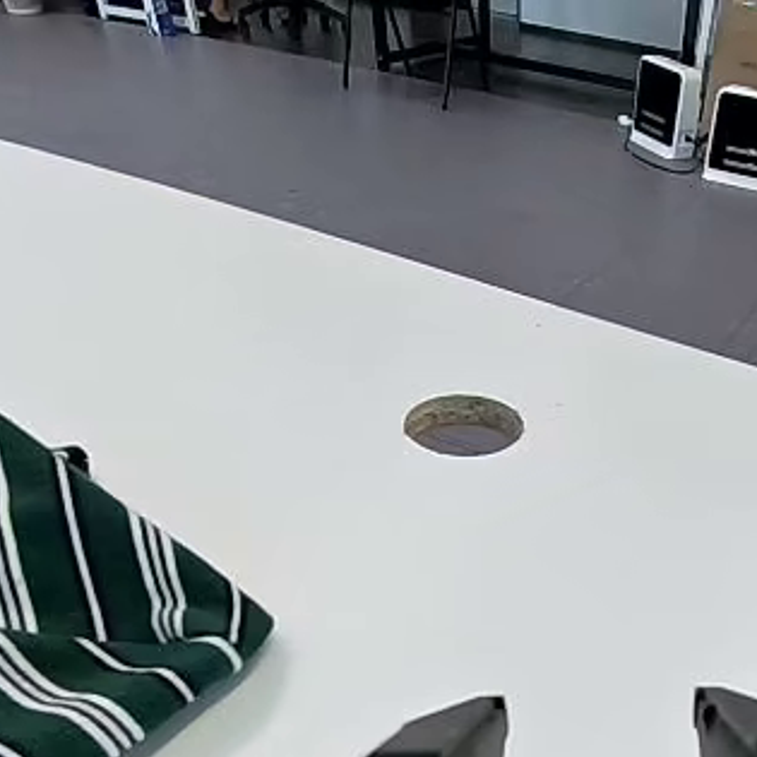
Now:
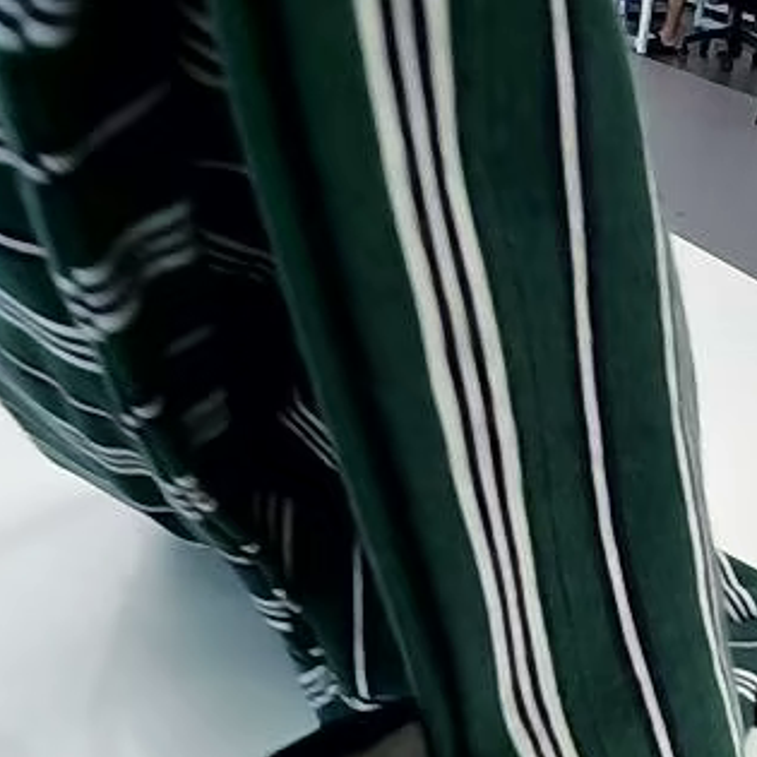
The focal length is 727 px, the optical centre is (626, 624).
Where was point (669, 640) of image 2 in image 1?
moved
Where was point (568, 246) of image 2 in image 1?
moved
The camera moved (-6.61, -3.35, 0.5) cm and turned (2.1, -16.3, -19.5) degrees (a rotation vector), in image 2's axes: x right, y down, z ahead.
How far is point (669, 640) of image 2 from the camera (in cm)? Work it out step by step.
Same point in image 1: it moved, so can't triangulate
Estimated depth ~ 11.5 cm
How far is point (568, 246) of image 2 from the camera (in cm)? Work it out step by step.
Same point in image 1: it moved, so can't triangulate
Estimated depth ~ 8.9 cm
